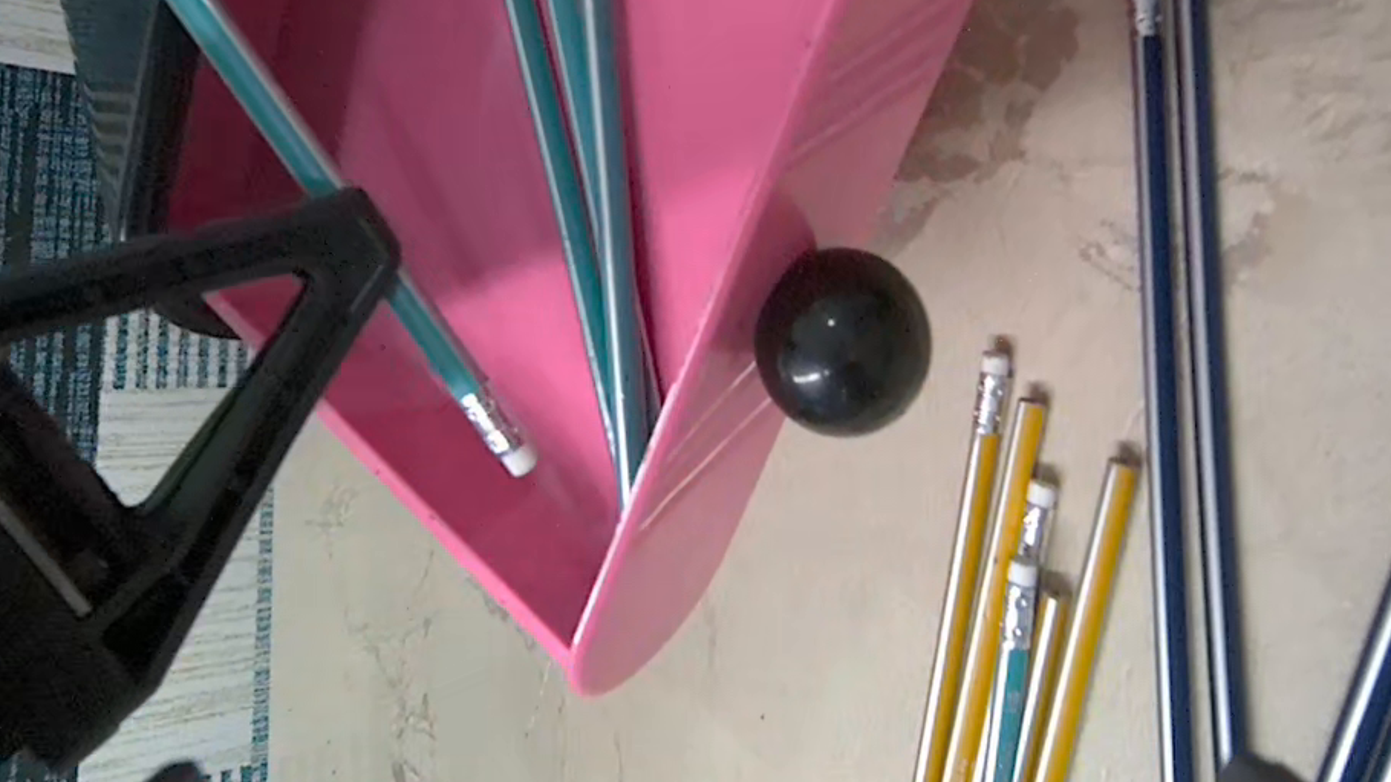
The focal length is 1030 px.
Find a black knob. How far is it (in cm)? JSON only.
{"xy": [840, 332], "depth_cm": 17.4}
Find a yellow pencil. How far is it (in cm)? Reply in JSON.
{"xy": [993, 363], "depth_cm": 27.2}
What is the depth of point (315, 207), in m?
0.182
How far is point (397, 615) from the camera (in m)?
0.562
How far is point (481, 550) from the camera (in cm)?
22.6
